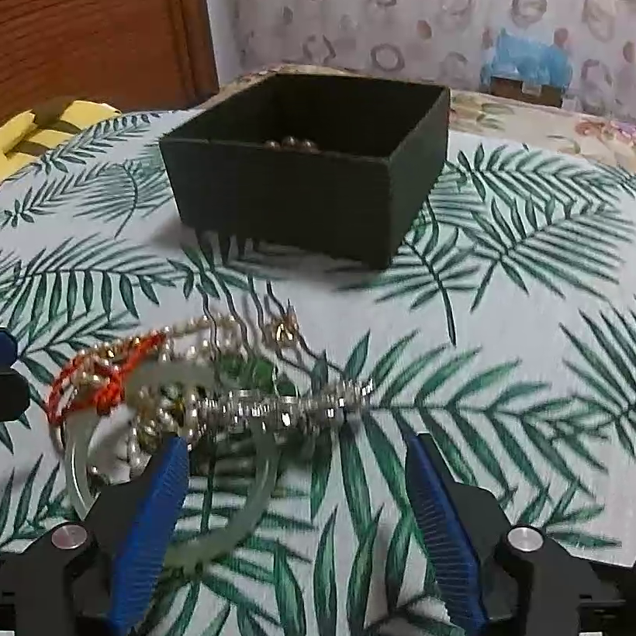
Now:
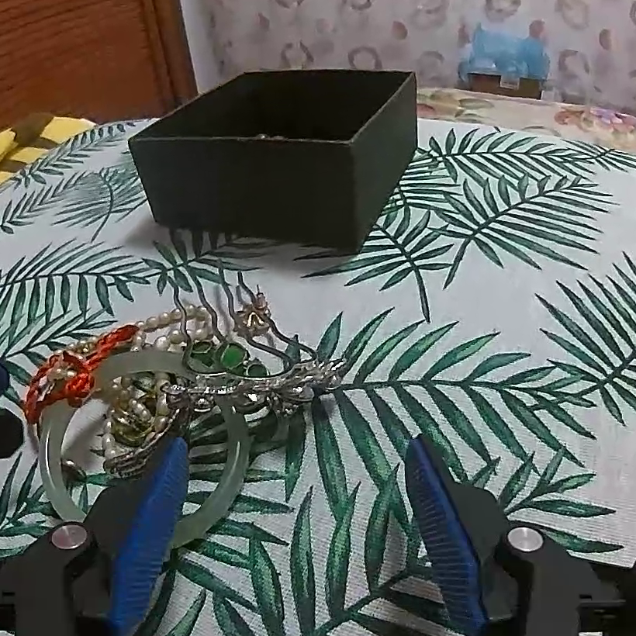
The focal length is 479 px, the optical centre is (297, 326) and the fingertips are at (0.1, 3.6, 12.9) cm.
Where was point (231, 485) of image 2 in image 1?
[259, 501]
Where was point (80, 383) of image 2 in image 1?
[110, 393]
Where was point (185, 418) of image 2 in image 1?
[213, 431]
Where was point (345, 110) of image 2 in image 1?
[376, 121]
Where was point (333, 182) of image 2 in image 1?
[366, 199]
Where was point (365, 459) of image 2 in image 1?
[389, 482]
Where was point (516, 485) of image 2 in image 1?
[532, 515]
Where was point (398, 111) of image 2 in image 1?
[431, 127]
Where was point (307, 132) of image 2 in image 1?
[339, 143]
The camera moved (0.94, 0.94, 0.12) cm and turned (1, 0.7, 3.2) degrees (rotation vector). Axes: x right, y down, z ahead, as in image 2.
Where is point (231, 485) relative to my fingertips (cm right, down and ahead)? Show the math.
In image 1: (259, 501)
Lens distortion: small
Corrected for the turn = (259, 501) rotated by (-1, -0.7, -3.2) degrees = (263, 513)
Disparity in x = 263 − 231 = 32 px
Pixels from centre = 263 − 297 = -34 px
Depth = (focal length × move right − pixels from centre × move ahead) ÷ disparity = (479 × 0.94 − (-34) × 0.12) ÷ 32 = (450.26 − (-4.08)) ÷ 32 = 454.34 ÷ 32 = 14.2 cm
Right of the camera ≈ -2.0 cm
Down from the camera ≈ 4.9 cm
From the fingertips = (right, down, depth) − fingertips = (-2.0, 4.9, 14.2) − (0.1, 3.6, 12.9) = (-2.1, 1.3, 1.3) cm
Between the fingers? maybe
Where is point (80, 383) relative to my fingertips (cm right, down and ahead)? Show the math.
In image 1: (110, 393)
Lens distortion: large, but it has little effect on this depth
Corrected for the turn = (110, 393) rotated by (-1, -0.7, -3.2) degrees = (107, 412)
Disparity in y = 412 − 383 = 29 px
Pixels from centre = 412 − 326 = 86 px
Depth = (focal length × move down − pixels from centre × move ahead) ÷ disparity = (479 × 0.94 − 86 × 0.12) ÷ 29 = (450.26 − 10.32) ÷ 29 = 439.94 ÷ 29 = 15.2 cm
Right of the camera ≈ -7.5 cm
Down from the camera ≈ 2.0 cm
From the fingertips = (right, down, depth) − fingertips = (-7.5, 2.0, 15.2) − (0.1, 3.6, 12.9) = (-7.6, -1.6, 2.3) cm
Between the fingers? no
